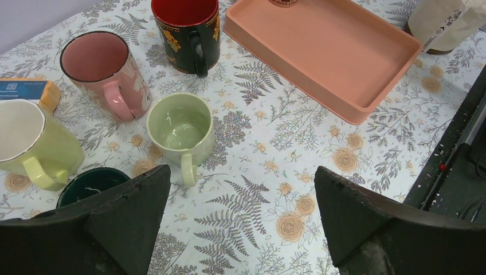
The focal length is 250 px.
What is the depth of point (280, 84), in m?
0.464
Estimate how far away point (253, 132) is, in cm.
42.0
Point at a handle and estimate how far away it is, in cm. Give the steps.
Location: (195, 37)
Opposite edges: (192, 31), (203, 77)
Apparent span = √((203 - 192)² + (77 - 31)²) = 47 px
Actual span ≈ 6.9 cm
Depth = focal length × actual span / apparent span = 250 × 6.9 / 47 = 36.7 cm
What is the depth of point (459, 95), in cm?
47.9
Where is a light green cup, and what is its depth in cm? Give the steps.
Location: (179, 118)
Opposite edges: (162, 98), (206, 159)
Apparent span = √((206 - 162)² + (159 - 98)²) = 75 px
Actual span ≈ 10.5 cm
Depth = focal length × actual span / apparent span = 250 × 10.5 / 75 = 35.0 cm
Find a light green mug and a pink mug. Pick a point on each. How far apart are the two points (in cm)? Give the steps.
Light green mug: pixel (41, 151), depth ≈ 28.8 cm
Pink mug: pixel (98, 65), depth ≈ 35.7 cm
Offset in the image plane ≈ 12.6 cm
Depth offset = 35.7 - 28.8 = 6.9 cm
Distance = √(offset in the image plane² + depth offset²) = √(12.6² + 6.9²) = 14.4 cm
